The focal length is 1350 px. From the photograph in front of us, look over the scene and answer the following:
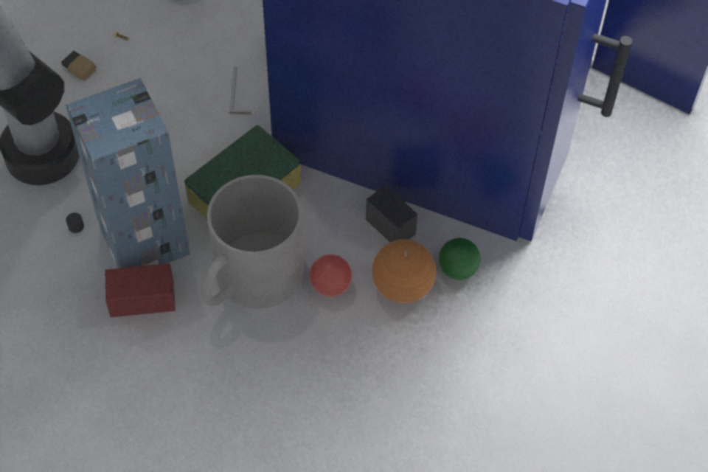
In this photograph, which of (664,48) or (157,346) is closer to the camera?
(157,346)

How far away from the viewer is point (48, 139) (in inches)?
54.95

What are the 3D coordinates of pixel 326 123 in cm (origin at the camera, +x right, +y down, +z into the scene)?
(-2.8, -11.4, 136.5)

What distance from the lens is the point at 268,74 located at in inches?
52.84

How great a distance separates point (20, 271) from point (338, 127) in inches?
13.99

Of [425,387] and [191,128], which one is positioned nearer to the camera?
[425,387]

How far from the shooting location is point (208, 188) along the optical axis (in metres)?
1.380

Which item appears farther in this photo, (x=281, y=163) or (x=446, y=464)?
(x=281, y=163)

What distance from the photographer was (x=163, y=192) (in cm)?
127.6

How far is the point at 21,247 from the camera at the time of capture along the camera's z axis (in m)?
1.388

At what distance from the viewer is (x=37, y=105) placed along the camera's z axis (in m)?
1.330

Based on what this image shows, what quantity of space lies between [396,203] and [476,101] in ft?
0.582

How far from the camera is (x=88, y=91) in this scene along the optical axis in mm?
1496

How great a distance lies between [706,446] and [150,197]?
576 mm

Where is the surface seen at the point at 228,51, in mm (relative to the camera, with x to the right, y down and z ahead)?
(-142, -208, 1529)

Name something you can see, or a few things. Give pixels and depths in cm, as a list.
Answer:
- block [391, 215]: 136.7 cm
- plug [79, 66]: 149.8 cm

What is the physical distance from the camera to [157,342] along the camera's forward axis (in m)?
1.331

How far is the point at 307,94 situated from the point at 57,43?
358 millimetres
